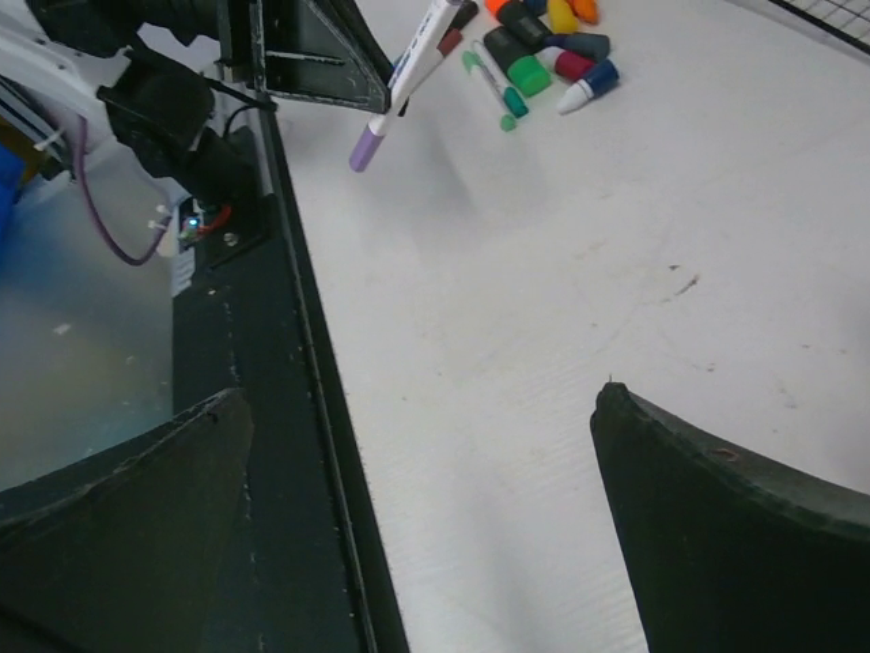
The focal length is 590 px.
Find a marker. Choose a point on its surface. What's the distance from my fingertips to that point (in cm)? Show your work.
Where the fingertips would meet: pixel (421, 402), depth ≈ 14.9 cm
Marker: pixel (596, 85), depth ≈ 44.9 cm
Ahead = object depth − fingertip depth = 44.9 − 14.9 = 30.0 cm
Right of the fingertips ≈ 13.1 cm
Down from the fingertips ≈ -20.7 cm
Total distance = √(ahead² + right² + down²) = √(30.0² + 13.1² + (-20.7)²) = 38.7 cm
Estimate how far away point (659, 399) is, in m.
0.325
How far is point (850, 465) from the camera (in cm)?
27.3
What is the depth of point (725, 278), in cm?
34.4
